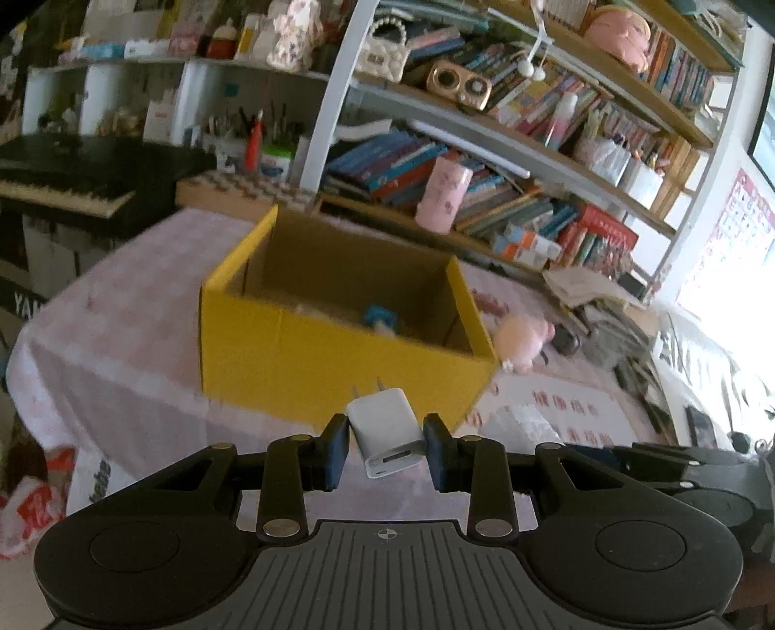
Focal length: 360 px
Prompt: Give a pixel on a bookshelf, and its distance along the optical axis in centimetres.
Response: (485,160), 77.2 cm

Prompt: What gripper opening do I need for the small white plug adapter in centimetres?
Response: Approx. 2.4 cm.

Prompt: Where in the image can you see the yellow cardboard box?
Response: (310,359)

